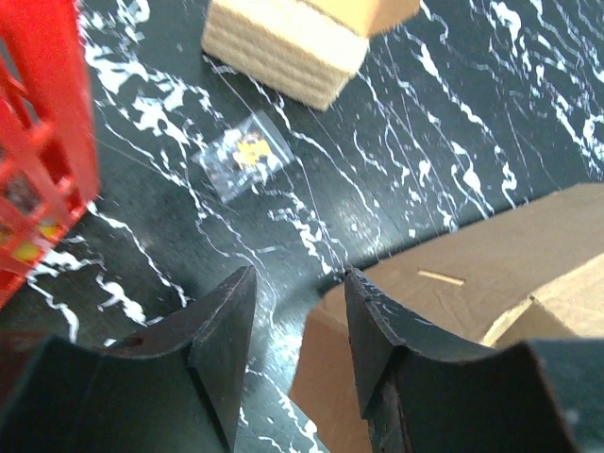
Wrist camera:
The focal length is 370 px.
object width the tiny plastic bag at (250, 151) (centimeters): 4.0
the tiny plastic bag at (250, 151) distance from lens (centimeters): 24.0
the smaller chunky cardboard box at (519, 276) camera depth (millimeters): 166
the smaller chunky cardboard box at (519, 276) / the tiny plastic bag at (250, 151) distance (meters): 0.168
